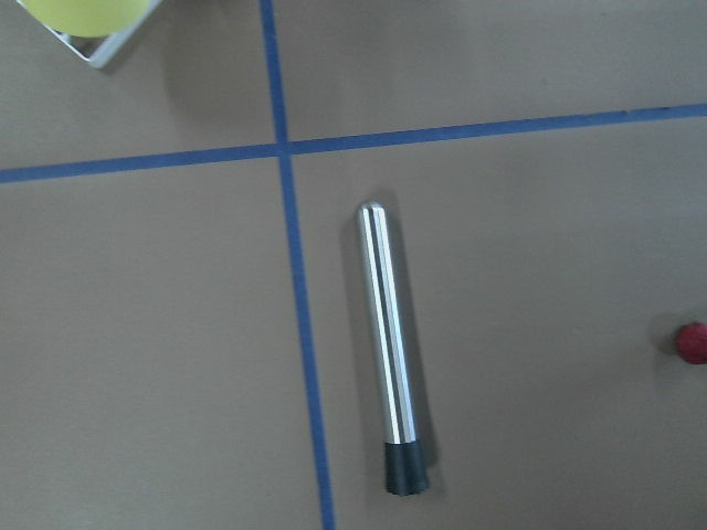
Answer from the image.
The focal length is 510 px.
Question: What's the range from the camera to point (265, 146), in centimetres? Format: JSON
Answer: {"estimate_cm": 38.3}

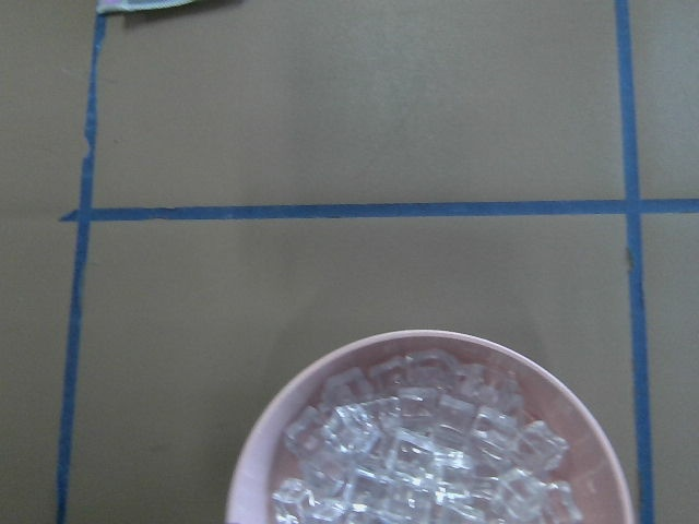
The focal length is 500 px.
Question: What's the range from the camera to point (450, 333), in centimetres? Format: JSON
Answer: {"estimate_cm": 26.1}

